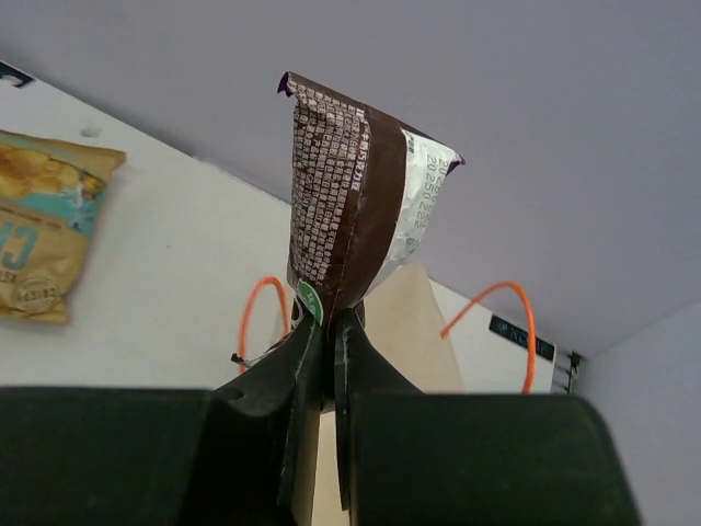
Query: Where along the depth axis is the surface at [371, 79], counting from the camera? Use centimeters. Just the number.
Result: 50.2
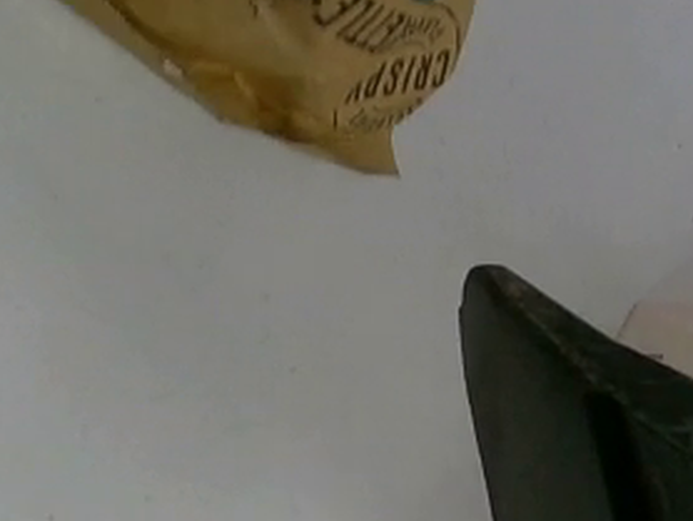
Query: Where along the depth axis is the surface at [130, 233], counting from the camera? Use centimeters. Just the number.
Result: 29.1
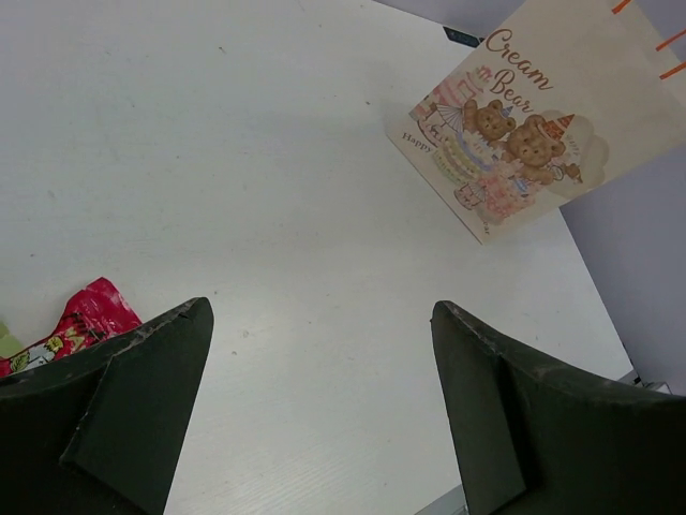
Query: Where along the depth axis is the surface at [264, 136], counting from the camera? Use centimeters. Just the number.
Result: 46.6
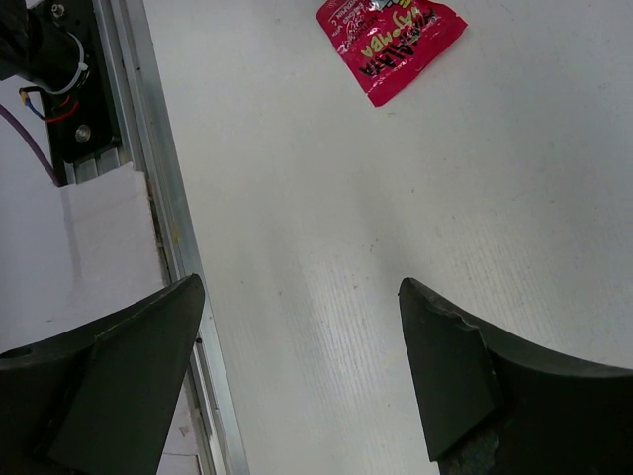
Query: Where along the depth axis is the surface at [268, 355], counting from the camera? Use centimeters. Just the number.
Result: 33.5
